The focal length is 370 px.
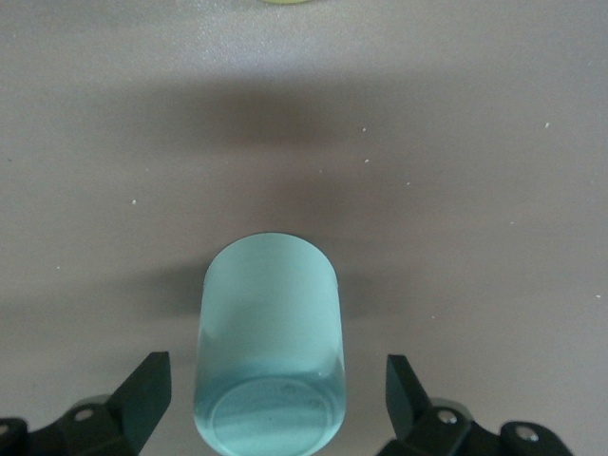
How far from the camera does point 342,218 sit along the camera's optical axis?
0.190 m

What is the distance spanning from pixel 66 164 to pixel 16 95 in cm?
3.3

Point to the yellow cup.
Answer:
(285, 1)

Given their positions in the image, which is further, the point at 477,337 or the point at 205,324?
the point at 477,337

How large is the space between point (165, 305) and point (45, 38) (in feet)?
0.446

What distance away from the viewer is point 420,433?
9.8cm

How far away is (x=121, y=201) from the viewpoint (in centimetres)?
17.9

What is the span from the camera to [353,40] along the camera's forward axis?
6.16 inches

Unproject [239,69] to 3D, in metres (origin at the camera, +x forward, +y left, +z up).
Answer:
(0.158, 0.029, 0.069)

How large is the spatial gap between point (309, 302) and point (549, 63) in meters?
0.153

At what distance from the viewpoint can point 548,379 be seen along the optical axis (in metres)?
0.247

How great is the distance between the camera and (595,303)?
22.3 cm

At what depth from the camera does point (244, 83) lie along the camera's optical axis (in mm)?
161

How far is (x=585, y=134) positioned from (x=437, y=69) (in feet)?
0.277

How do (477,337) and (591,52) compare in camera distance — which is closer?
(591,52)

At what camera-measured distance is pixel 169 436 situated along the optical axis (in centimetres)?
24.7

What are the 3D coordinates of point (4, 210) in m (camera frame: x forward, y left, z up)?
(0.177, 0.147, 0.009)

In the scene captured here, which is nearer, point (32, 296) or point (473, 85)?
point (473, 85)
